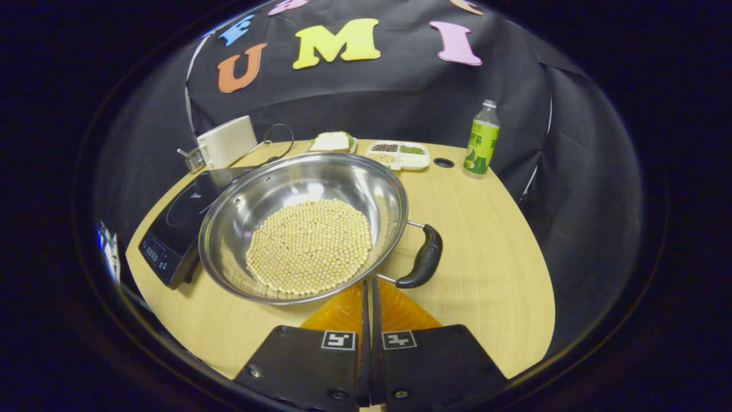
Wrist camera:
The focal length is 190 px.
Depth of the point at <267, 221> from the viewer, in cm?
25.3 centimetres

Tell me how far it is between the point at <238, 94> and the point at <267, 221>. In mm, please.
806 millimetres

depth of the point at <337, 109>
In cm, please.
60.9 centimetres

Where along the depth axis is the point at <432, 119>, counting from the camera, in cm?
57.9 centimetres

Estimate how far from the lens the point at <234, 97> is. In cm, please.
52.0 centimetres

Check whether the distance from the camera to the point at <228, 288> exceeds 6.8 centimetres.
yes

